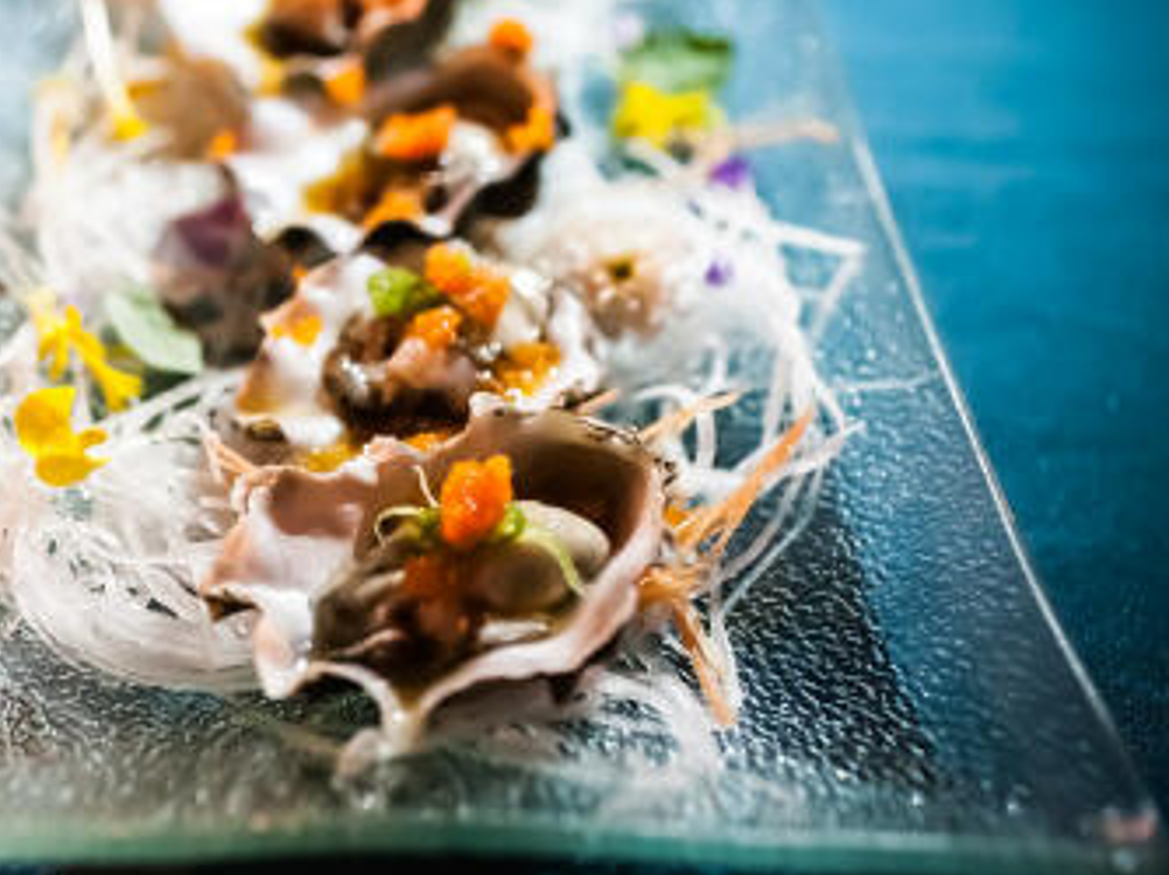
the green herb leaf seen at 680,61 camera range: 433 millimetres
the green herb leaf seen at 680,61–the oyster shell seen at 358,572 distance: 148 millimetres
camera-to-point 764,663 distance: 331 millimetres
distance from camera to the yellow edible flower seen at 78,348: 370 millimetres
